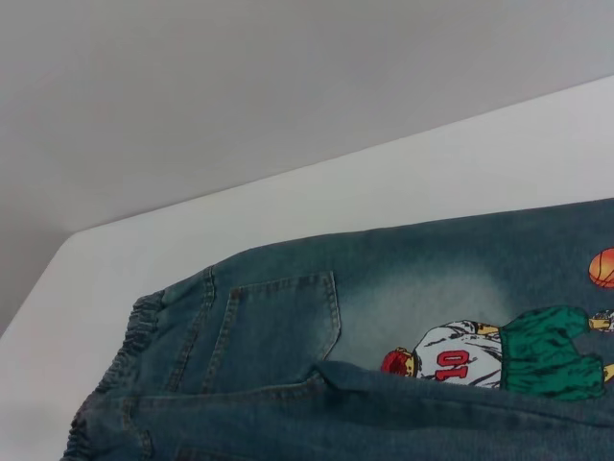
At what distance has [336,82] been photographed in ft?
1.724

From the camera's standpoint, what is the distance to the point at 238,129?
60.7 centimetres

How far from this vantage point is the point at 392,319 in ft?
1.382

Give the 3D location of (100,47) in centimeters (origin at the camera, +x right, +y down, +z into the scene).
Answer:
(-19.7, -17.1, 54.3)

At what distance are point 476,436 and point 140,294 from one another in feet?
1.525

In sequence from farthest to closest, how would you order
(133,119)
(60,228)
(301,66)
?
(60,228) → (133,119) → (301,66)

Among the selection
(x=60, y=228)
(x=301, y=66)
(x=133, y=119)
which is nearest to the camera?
(x=301, y=66)

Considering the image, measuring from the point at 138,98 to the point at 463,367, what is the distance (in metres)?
0.418

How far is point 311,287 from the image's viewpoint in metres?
0.488

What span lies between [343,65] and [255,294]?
216mm

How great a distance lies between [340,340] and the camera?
436 mm

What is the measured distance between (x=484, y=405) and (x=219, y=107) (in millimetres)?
388

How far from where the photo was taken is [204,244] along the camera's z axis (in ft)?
2.195

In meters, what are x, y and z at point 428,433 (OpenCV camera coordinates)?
(0.064, 0.111, 0.323)

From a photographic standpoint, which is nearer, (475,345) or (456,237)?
(475,345)

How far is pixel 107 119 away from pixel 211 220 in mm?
160

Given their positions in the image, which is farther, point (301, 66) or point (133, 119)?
point (133, 119)

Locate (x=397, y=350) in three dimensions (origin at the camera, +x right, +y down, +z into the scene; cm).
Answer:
(5.8, 8.1, 40.1)

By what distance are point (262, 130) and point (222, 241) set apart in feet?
0.443

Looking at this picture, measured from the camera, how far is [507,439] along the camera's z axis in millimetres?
308

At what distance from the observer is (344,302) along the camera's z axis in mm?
458

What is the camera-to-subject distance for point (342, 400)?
0.368 meters

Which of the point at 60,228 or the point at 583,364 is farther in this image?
the point at 60,228
